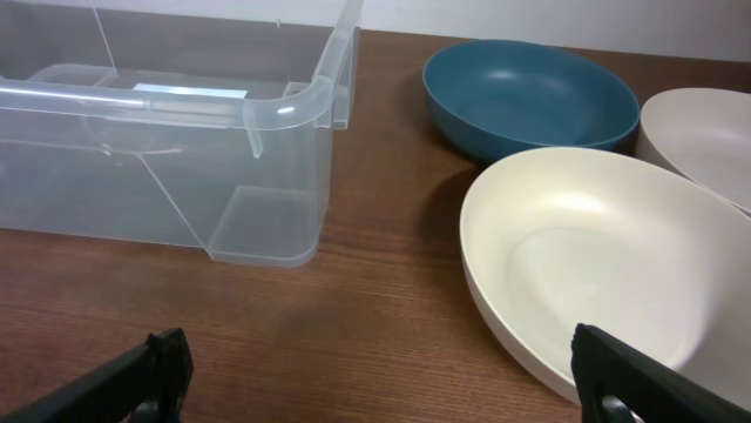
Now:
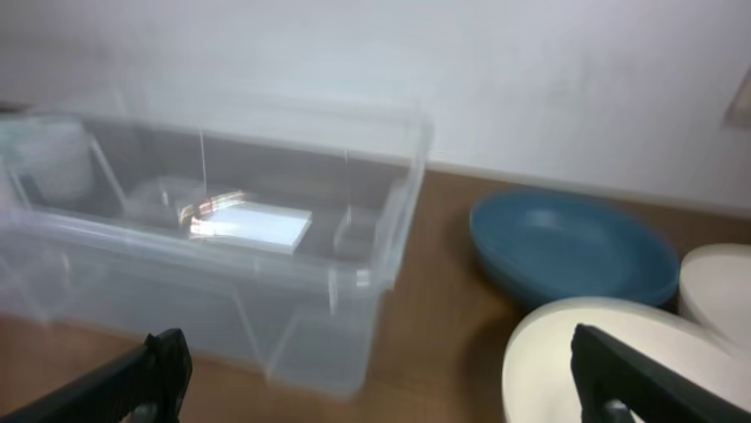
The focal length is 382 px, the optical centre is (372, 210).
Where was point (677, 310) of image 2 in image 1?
[635, 154]
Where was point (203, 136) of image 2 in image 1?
[97, 9]
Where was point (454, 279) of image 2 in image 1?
[410, 143]
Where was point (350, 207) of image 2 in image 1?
[290, 82]
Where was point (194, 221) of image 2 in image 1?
hidden
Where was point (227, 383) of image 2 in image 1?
[167, 267]
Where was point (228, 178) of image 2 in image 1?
[143, 59]
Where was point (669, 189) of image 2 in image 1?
[632, 39]
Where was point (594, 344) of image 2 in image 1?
on the gripper
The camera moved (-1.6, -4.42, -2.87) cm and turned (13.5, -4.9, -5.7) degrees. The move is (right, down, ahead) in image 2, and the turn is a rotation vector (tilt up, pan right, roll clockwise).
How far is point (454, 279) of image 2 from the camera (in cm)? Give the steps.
Match in image 1: (410, 143)
Lens distortion: small
With the camera's turn undone = (410, 143) rotated by (-13.5, 4.9, 5.7) degrees = (445, 239)
Parallax in y = 239 - 279 = -40 px
Pixels from centre = 239 - 210 = 29 px
Depth = (focal length * move down - pixels from centre * move ahead) / parallax = (382 * (-4.42) - 29 * (-2.87)) / (-40) = (-1688.44 - (-83.23)) / (-40) = -1605.21 / (-40) = 40.1 cm
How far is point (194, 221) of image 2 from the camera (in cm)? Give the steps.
Match in image 1: hidden, so can't triangulate
Estimated depth: about 45.5 cm
